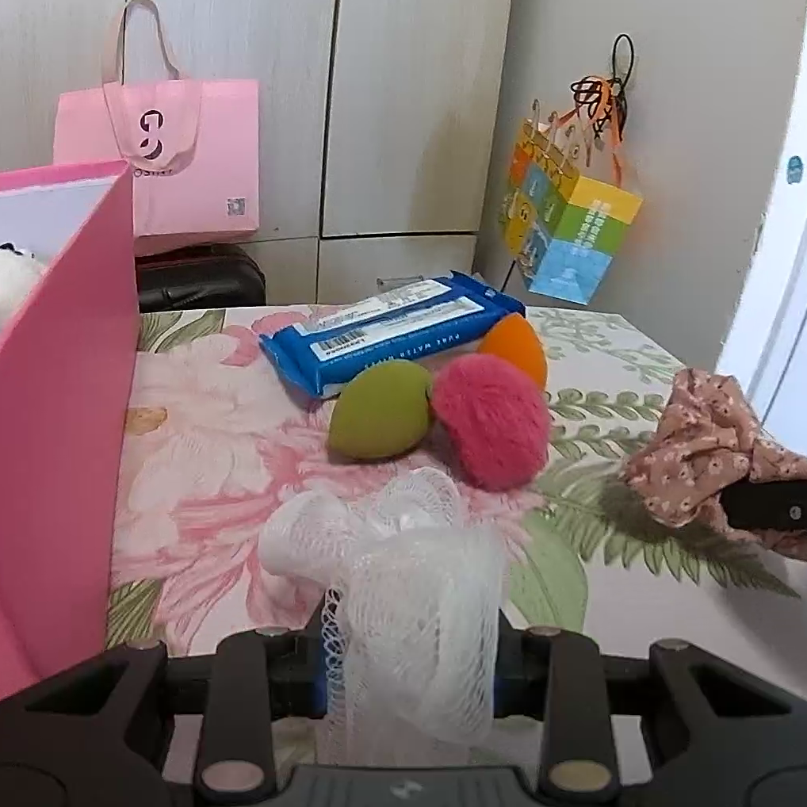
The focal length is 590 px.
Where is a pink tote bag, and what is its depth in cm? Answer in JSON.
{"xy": [186, 133], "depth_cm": 72.4}
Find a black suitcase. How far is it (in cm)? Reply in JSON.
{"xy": [195, 276], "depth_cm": 78.5}
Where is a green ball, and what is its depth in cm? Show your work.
Location: (380, 419)
Opposite edges: (379, 459), (381, 363)
Apparent size = sqrt((381 - 379)**2 + (459 - 363)**2) = 96 px
Real size ~ 4.2 cm
Depth = focal length * real size / apparent size = 590 * 4.2 / 96 = 25.8 cm
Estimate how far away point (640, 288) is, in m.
0.774
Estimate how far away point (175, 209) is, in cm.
74.8
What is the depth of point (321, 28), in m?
0.782
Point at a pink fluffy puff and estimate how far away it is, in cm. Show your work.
Location: (495, 415)
Opposite edges: (464, 356), (528, 482)
Apparent size = sqrt((528 - 464)**2 + (482 - 356)**2) = 141 px
Real size ~ 6.1 cm
Depth = focal length * real size / apparent size = 590 * 6.1 / 141 = 25.5 cm
